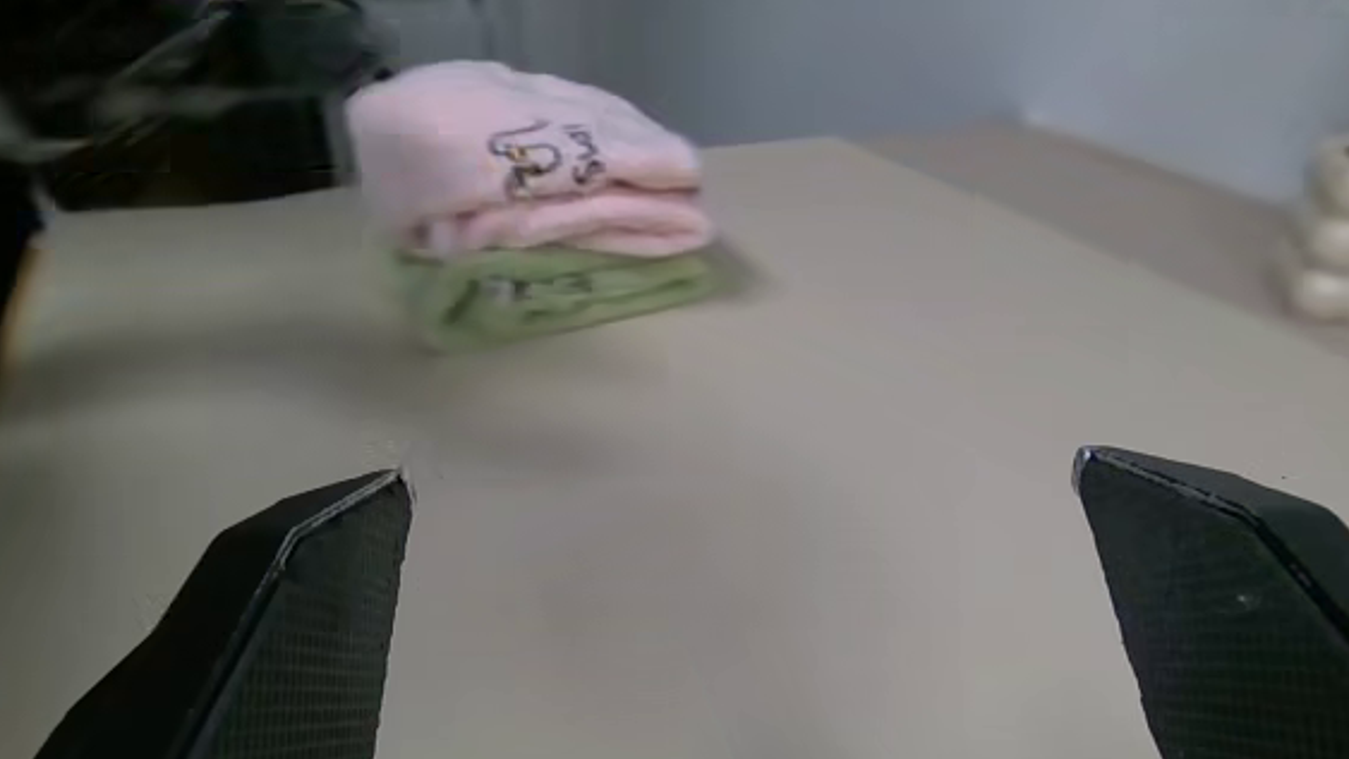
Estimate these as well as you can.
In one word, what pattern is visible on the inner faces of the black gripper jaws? Grid
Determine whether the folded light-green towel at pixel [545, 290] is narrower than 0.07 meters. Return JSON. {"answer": true}
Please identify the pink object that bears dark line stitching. It is a folded pink towel.
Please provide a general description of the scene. Two folded towels, one pink and one green, are stacked on a pale tabletop. The dark jaws of a gripper extend into the view from the lower left and lower right. The background is blurred, with a plain greyish wall, dark equipment at the upper left and a cream-coloured object at the right edge.
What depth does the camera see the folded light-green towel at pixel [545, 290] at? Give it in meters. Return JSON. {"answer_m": 0.468}
